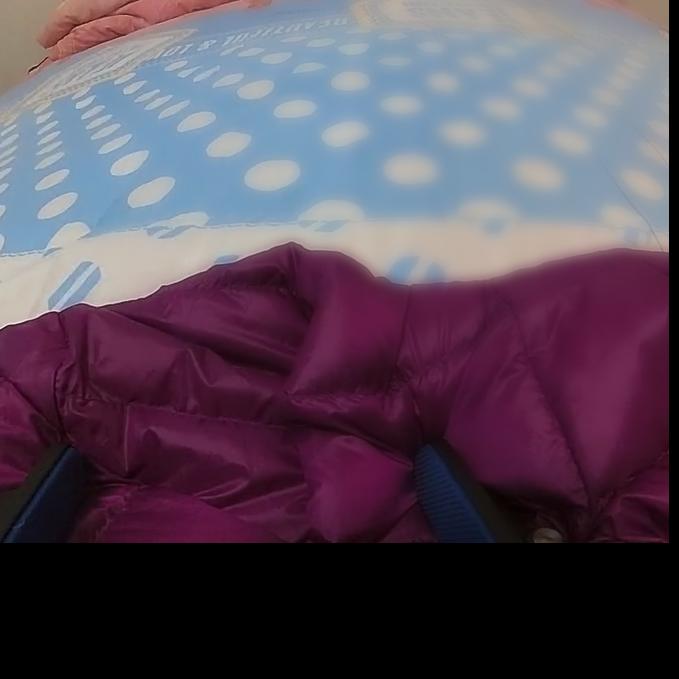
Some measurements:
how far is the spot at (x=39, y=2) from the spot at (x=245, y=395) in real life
Somewhere around 189.5 centimetres.

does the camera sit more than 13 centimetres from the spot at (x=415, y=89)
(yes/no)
yes

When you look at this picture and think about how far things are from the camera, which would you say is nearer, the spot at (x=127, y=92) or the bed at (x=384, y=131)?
Closer: the bed at (x=384, y=131)

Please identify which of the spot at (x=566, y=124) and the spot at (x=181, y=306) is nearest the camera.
The closer one is the spot at (x=181, y=306).

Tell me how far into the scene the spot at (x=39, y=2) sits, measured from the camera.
Maybe 119.2 centimetres.

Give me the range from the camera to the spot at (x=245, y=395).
Maybe 9.5 centimetres.

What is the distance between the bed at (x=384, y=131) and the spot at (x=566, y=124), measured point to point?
My estimate is 12.4 centimetres.

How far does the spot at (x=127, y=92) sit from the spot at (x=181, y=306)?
It's about 40.4 centimetres.

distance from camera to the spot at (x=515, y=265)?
Looks like 16.0 centimetres.

